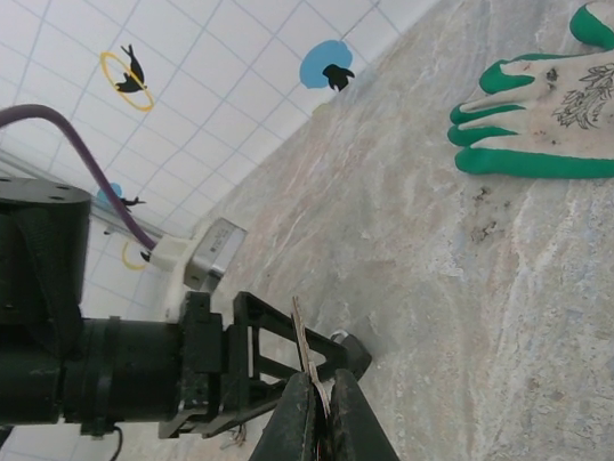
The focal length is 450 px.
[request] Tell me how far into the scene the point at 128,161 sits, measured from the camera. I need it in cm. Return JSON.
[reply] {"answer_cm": 85.3}
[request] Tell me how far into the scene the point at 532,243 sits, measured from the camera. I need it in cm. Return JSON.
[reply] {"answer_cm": 26.7}
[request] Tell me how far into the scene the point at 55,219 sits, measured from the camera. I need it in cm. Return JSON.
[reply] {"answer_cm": 20.4}
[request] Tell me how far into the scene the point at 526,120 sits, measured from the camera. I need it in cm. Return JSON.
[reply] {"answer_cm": 29.1}
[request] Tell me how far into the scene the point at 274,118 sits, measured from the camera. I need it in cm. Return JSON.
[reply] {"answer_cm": 73.4}
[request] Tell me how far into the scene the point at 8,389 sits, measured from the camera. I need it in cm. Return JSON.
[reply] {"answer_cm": 21.0}
